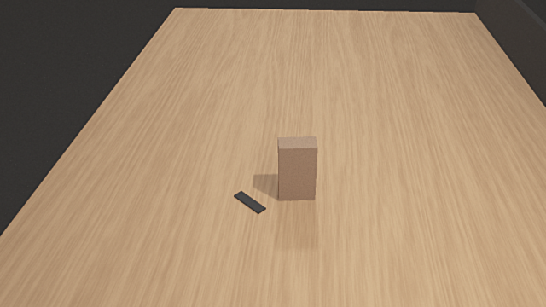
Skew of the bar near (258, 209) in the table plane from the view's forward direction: 43°
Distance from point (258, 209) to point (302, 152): 147 mm
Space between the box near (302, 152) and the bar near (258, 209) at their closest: 35 mm
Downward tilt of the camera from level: 36°
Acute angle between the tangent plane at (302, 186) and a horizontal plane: 90°
